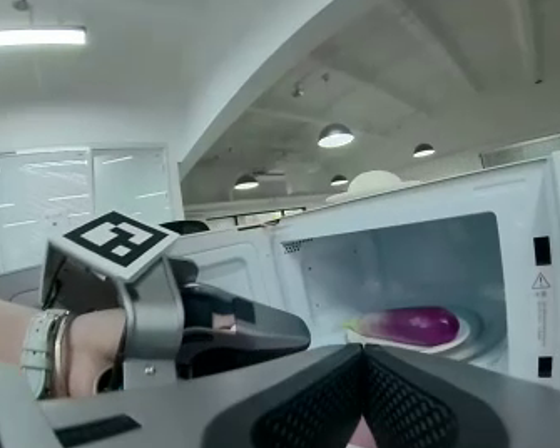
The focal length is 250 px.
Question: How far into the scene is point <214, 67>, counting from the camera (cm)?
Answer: Depth: 232.9 centimeters.

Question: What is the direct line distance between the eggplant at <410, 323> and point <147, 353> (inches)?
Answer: Best guess: 10.7 inches.

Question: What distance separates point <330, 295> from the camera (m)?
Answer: 0.441 meters.

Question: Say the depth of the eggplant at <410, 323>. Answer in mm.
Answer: It's 267 millimeters away.

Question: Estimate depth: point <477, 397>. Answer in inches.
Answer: 1.9 inches, roughly.

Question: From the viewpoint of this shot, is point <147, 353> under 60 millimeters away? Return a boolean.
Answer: False

